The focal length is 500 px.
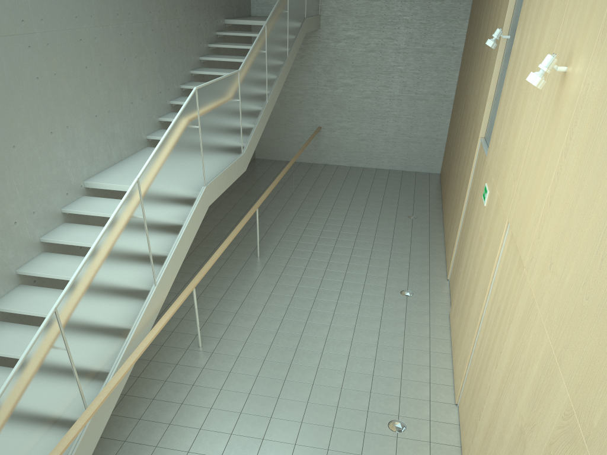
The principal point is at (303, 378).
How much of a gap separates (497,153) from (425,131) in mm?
7757

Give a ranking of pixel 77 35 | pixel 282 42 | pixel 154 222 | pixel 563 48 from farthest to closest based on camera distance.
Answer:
pixel 282 42 → pixel 77 35 → pixel 154 222 → pixel 563 48

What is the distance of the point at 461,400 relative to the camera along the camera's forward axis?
5.26 metres

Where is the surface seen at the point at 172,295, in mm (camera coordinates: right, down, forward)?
(-1869, -1179, 7167)

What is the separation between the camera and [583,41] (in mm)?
2867

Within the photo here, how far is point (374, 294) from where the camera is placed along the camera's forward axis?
7.36m

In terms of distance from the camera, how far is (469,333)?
5.20 meters

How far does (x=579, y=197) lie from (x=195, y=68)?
27.3 feet

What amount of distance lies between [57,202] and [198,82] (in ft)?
14.3

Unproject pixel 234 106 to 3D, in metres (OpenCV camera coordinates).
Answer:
(-0.89, -3.51, 6.49)

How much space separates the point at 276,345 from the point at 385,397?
1.55 metres

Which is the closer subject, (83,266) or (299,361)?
(83,266)

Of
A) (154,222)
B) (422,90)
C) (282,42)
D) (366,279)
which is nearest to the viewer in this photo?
(154,222)

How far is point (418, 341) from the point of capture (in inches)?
252

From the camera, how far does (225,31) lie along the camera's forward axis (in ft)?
31.8

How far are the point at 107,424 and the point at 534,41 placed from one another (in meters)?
5.09

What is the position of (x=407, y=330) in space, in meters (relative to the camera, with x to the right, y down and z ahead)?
(1.36, -0.63, 6.60)

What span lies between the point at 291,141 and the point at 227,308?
7.60 m

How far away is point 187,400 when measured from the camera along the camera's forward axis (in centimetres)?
536

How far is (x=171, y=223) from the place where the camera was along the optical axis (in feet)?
16.9

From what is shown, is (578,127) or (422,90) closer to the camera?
(578,127)

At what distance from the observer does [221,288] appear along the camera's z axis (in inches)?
290

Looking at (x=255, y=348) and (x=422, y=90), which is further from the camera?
(x=422, y=90)
